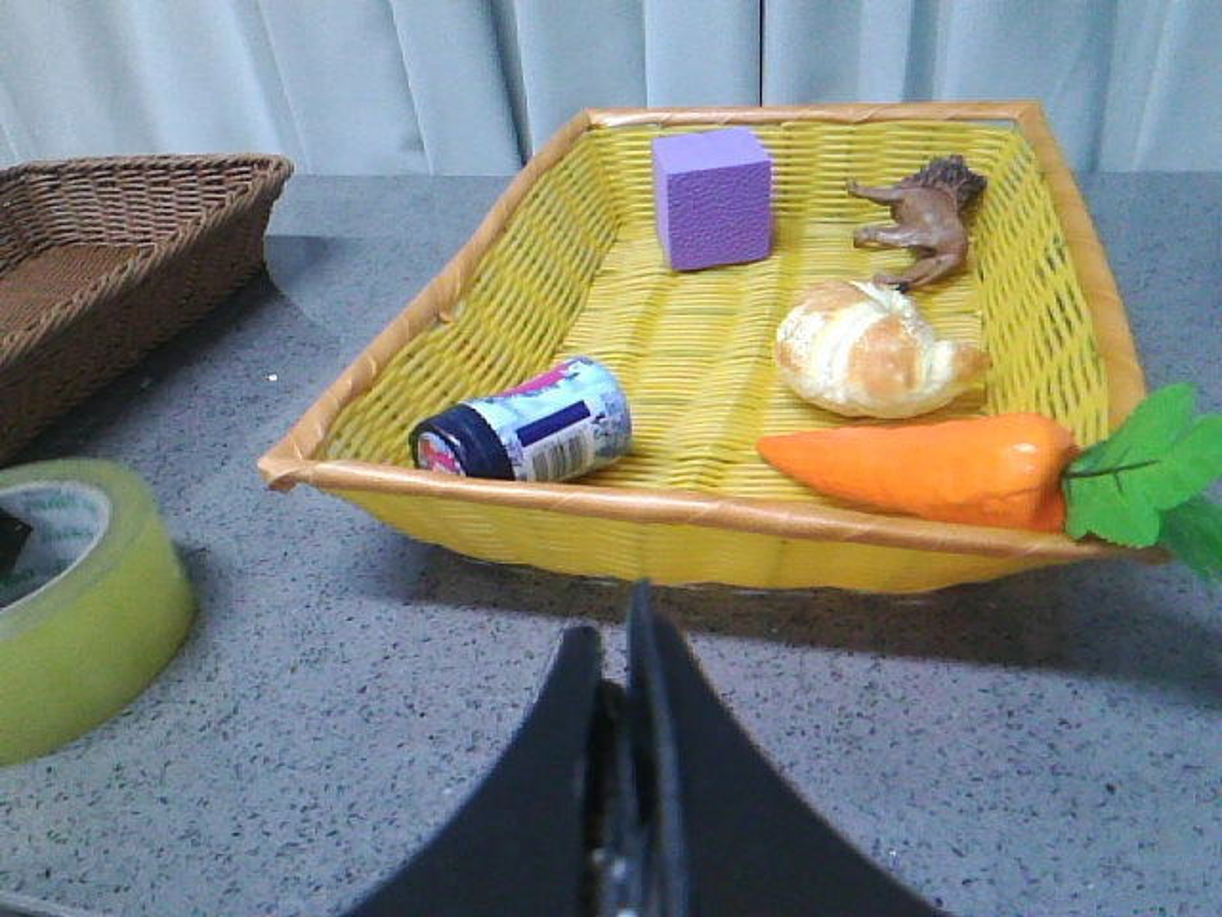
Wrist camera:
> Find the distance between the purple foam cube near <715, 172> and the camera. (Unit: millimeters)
523 mm
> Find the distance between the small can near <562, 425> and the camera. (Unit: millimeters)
371 mm
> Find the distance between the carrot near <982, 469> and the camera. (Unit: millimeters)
292 mm
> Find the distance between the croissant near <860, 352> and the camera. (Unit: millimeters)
400 mm
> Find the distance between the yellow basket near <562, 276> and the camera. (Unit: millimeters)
542 mm
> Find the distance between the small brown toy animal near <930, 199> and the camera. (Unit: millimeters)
526 mm
